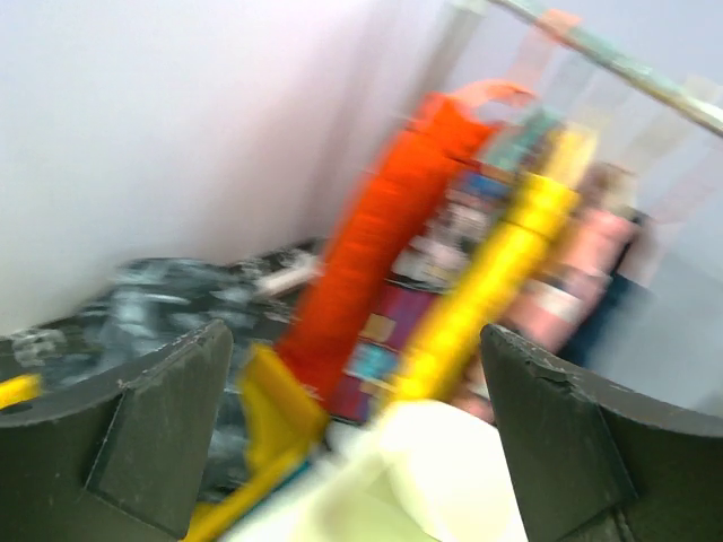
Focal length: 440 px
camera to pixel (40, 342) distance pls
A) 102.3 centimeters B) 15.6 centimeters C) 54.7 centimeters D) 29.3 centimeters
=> C
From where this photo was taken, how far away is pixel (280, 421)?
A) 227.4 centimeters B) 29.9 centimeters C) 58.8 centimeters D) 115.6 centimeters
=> C
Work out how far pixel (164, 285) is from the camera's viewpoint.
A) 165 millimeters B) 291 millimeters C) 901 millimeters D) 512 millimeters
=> D
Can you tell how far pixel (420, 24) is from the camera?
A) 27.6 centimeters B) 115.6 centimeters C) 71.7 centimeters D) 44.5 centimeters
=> C
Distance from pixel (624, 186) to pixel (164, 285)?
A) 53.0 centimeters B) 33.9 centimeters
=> A
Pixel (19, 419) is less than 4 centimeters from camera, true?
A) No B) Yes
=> A
